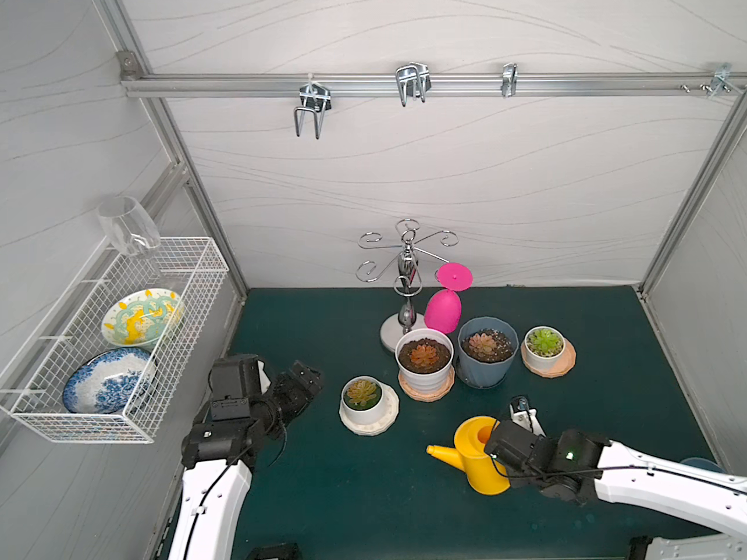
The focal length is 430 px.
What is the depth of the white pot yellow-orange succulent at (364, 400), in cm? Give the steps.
Edge pixels: (341, 400), (386, 400)
Real span: about 9.8 cm
Apparent span = 386 - 341 = 45 px
Depth = focal length * real span / apparent span = 430 * 9.8 / 45 = 93.6 cm
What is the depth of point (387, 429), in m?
0.95
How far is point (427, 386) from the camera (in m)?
0.96
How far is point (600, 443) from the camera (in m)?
0.56
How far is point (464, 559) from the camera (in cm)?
78.9
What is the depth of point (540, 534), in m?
0.81
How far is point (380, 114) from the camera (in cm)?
89.5
